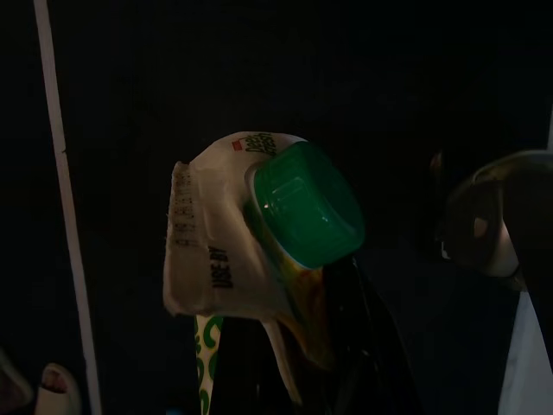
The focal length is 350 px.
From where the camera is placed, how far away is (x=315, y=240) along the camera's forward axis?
0.067 meters

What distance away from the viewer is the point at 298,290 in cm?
6.8

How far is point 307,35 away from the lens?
37.7cm

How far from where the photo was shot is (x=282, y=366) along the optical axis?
6.1 cm

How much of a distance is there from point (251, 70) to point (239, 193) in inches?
13.62

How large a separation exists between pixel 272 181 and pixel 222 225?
0.042 feet

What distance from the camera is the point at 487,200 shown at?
0.251 metres

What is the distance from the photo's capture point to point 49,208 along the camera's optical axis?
16.71 inches

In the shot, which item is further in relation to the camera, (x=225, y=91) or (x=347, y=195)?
(x=225, y=91)

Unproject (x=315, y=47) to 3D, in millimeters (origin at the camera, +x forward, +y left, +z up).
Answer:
(379, -40, 170)

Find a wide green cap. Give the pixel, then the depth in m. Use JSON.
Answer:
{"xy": [307, 206], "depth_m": 0.065}

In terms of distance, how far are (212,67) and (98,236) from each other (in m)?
0.243

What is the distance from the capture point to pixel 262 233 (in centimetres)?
6.8

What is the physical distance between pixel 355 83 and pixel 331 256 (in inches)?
14.08

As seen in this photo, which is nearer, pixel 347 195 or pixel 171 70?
pixel 347 195

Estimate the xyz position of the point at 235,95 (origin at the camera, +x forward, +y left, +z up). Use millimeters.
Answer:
(391, 48, 121)

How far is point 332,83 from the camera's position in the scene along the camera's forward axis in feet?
1.270
